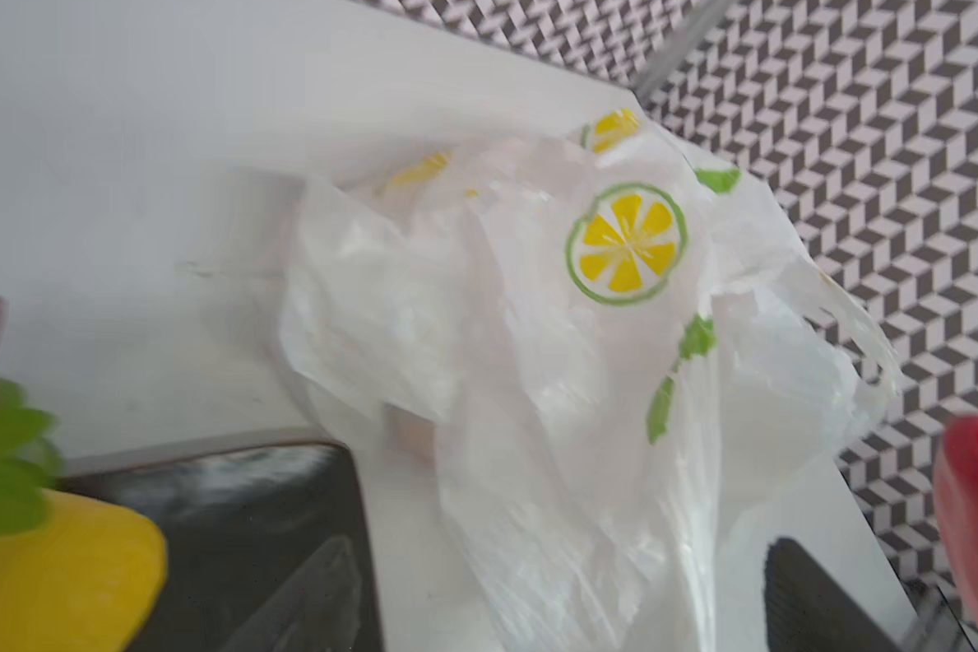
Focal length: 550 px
1. Is the plastic bag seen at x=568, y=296 less than 20 inches from the gripper's fingertips? Return a boolean.
True
